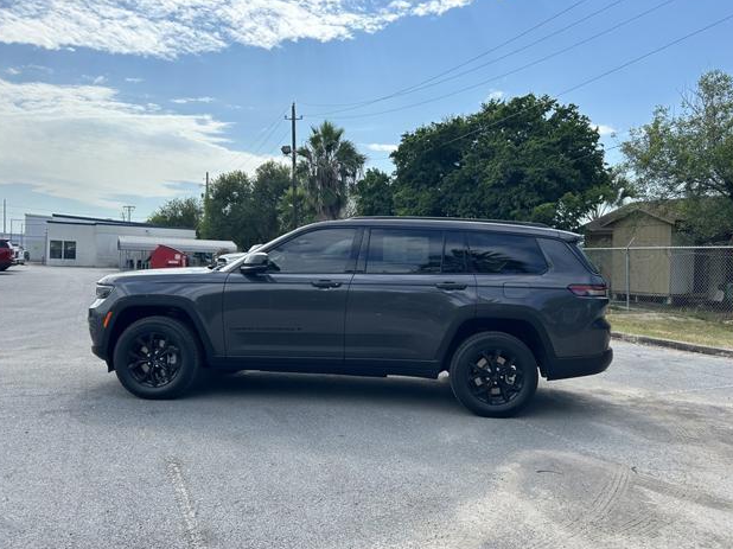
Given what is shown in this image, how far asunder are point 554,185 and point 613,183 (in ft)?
6.79

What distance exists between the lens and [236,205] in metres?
63.4

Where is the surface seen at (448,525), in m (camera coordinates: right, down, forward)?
(0.47, 1.45, 3.50)

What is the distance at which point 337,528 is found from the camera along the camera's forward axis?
11.2 feet

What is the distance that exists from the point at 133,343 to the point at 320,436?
2.23m

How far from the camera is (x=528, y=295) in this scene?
18.6ft

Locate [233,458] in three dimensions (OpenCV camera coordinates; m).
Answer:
(-0.97, 1.34, 4.42)

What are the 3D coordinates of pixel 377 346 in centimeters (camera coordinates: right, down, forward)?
(11, 68, 574)

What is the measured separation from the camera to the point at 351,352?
5.75m

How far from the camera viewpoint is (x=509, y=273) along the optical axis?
228 inches

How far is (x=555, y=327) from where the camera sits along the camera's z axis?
5660 mm

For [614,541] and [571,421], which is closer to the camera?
[614,541]

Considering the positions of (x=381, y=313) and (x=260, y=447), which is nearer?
(x=260, y=447)

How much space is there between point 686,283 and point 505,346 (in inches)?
668

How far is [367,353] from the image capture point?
5755 millimetres

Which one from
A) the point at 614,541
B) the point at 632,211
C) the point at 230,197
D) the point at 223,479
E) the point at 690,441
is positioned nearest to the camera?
the point at 614,541

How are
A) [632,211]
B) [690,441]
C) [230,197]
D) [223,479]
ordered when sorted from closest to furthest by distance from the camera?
[223,479]
[690,441]
[632,211]
[230,197]

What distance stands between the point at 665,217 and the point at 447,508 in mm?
18584

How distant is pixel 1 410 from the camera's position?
545 cm

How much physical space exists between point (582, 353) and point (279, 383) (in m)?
3.22

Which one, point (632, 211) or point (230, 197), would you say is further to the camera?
point (230, 197)

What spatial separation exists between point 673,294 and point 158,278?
1820 cm

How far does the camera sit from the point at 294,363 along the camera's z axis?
19.1ft
